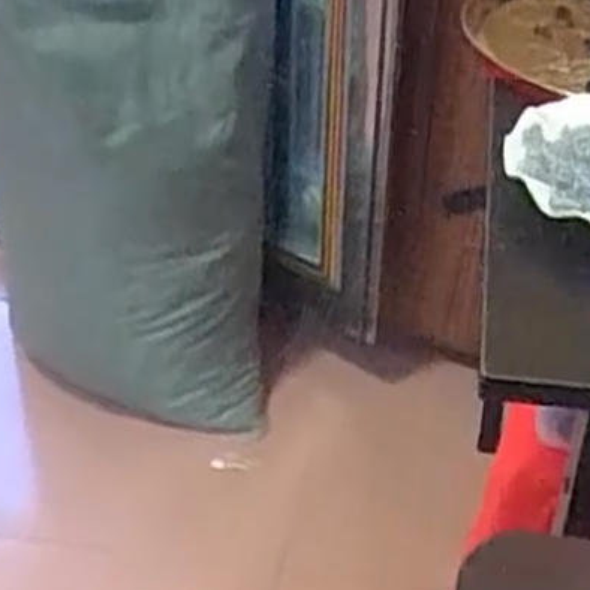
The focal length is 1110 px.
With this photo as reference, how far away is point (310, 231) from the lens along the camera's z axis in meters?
1.706

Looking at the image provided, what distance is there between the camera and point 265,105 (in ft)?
5.218

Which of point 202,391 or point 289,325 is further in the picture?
point 289,325

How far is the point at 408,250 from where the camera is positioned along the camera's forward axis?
5.493 ft

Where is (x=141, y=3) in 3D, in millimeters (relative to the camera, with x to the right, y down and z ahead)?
(-179, -343, 1335)

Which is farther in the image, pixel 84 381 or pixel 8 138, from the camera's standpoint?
pixel 84 381

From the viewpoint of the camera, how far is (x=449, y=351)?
167.6cm

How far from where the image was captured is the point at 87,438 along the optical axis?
63.27 inches

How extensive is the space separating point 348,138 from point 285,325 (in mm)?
320

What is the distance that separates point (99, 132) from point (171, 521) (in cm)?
51.7

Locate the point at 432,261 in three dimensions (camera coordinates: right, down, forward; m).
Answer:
(0.203, -0.050, 1.647)

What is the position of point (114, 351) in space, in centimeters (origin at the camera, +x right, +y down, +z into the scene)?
(-24.5, 7.7, 158.1)

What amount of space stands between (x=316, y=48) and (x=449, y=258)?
1.214 ft

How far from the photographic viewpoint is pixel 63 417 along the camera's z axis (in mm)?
1628

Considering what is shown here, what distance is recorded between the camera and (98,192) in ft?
4.669

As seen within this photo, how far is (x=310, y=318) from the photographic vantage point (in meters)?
1.748

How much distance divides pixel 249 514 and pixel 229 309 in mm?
277

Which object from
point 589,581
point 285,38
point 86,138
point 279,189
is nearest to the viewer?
point 589,581

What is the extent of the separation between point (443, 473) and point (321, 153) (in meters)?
0.494

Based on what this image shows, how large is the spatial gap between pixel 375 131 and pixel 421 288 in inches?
9.70

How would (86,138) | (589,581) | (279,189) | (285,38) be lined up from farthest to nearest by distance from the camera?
(279,189)
(285,38)
(86,138)
(589,581)

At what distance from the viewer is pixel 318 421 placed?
1634mm
